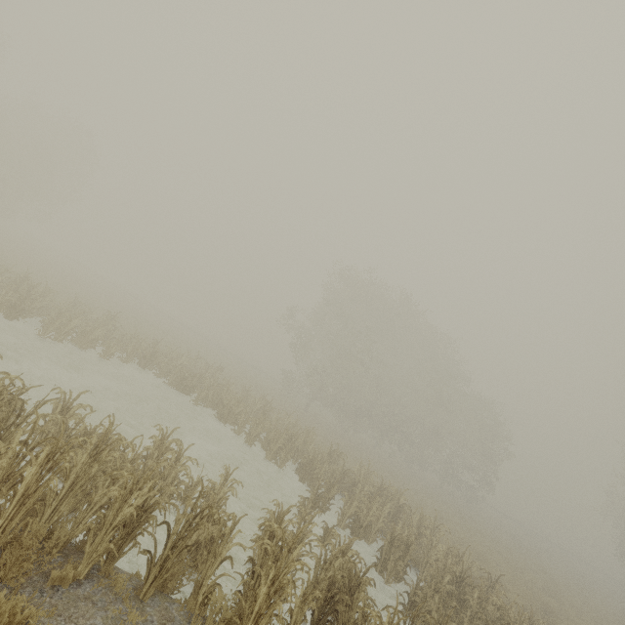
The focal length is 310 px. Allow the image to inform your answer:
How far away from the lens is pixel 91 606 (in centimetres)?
440

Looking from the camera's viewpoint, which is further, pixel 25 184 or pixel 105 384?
pixel 25 184

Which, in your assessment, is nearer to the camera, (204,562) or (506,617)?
(204,562)

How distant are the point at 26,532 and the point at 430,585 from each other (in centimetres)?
1073

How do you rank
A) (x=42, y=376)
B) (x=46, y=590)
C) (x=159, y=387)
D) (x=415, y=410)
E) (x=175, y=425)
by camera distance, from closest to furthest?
(x=46, y=590), (x=42, y=376), (x=175, y=425), (x=159, y=387), (x=415, y=410)

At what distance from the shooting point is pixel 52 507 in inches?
197

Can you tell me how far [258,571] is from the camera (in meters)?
5.38

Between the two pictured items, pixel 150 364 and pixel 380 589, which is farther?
pixel 150 364

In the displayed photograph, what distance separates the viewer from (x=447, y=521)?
69.7ft

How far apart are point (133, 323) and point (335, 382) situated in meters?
19.6

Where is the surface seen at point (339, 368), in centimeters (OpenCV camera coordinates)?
(255, 533, 2967)

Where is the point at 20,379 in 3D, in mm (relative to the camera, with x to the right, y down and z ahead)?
(-5144, 1177, 5496)

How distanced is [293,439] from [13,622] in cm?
1311

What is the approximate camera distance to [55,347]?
48.6ft

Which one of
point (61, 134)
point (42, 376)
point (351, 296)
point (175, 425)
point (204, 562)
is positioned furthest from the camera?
point (61, 134)

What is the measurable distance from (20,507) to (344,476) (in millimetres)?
13082

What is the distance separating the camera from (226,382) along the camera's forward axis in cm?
2052
